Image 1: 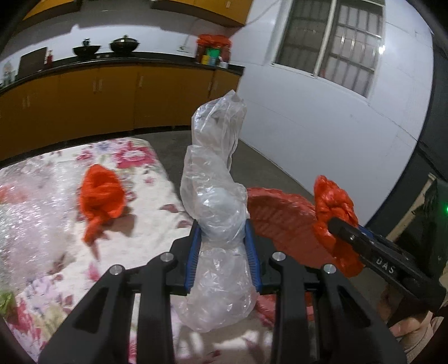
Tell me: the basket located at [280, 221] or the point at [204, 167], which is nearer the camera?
point at [204, 167]
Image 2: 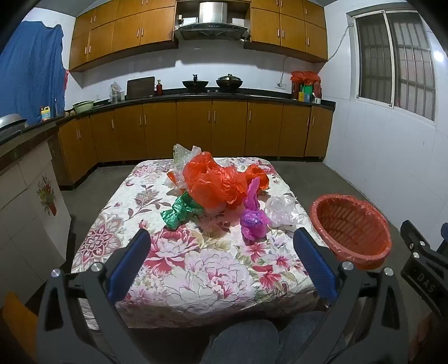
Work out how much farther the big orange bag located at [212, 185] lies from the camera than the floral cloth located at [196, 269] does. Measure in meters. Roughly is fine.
0.04
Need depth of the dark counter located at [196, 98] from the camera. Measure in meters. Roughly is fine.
1.63
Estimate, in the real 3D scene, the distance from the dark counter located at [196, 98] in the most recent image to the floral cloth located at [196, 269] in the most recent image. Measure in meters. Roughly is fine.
1.72
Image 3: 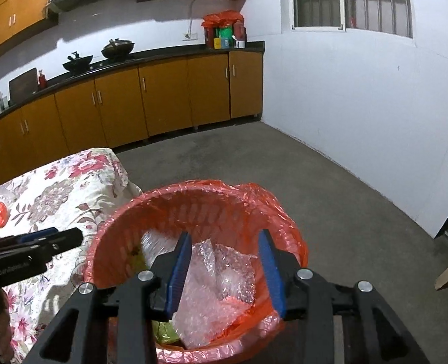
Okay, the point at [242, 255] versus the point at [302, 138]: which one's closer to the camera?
point at [242, 255]
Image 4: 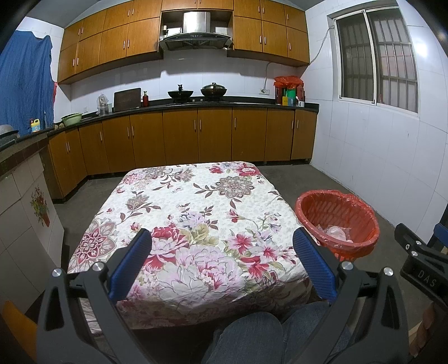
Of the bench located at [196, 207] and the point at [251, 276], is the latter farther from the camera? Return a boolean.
false
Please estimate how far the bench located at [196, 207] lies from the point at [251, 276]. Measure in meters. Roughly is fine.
0.25
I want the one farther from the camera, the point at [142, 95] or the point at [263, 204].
point at [142, 95]
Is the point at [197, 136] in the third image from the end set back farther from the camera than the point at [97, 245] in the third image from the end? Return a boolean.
true
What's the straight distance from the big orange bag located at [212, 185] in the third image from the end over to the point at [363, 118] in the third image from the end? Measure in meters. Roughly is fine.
1.94
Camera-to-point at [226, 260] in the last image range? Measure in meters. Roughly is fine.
0.30
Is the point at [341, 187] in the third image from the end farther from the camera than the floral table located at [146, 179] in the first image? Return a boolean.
true
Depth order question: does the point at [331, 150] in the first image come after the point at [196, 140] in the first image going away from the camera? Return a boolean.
true
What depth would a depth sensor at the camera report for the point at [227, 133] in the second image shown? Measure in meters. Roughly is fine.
1.83
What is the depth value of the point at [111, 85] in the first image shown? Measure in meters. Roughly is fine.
1.07
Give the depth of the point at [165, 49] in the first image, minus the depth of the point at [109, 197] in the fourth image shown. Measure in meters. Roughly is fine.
1.04
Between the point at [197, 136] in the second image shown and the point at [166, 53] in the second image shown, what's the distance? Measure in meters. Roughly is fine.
1.33
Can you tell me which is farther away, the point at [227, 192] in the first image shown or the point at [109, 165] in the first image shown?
point at [109, 165] in the first image shown
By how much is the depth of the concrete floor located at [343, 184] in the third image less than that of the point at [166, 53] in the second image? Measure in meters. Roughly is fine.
0.58
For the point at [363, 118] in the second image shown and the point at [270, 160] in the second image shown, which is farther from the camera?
point at [270, 160] in the second image shown
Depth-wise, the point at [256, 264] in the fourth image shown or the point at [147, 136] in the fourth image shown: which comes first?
point at [256, 264] in the fourth image shown
